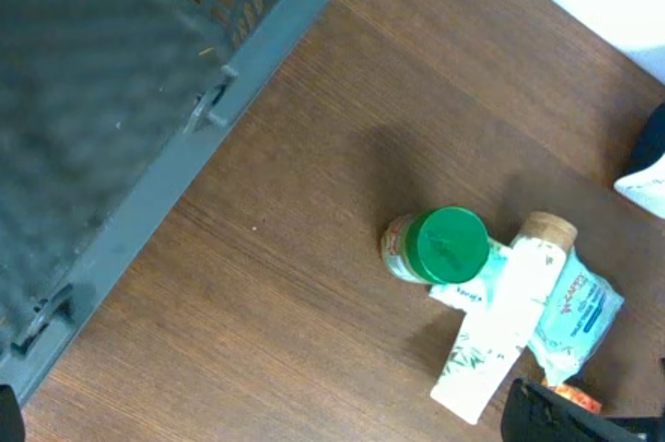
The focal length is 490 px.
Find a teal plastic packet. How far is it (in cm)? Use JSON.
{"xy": [584, 302], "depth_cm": 47.7}
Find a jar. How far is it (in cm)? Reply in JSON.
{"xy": [437, 241], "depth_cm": 40.6}
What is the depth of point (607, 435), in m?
0.072
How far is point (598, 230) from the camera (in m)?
0.526
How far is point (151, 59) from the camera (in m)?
0.430
